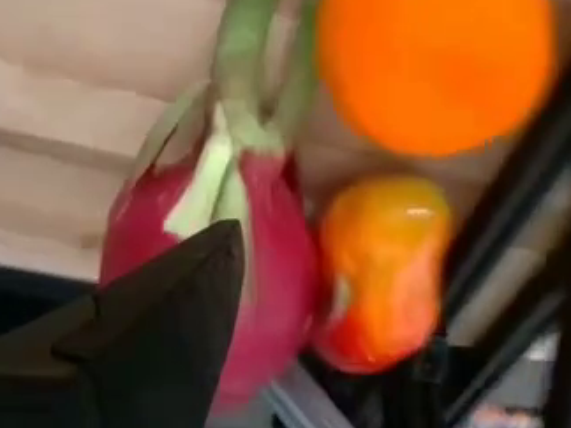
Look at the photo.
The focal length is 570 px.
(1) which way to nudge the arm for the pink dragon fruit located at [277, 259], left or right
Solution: Left, that's it.
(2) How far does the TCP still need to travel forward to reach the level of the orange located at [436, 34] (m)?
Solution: The orange located at [436, 34]: 0.079 meters.
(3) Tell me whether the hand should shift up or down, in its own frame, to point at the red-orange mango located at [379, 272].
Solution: The gripper should go down.
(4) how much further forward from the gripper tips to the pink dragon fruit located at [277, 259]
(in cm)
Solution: Something like 9.0 centimeters.
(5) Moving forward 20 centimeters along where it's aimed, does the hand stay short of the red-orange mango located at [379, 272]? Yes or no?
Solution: No
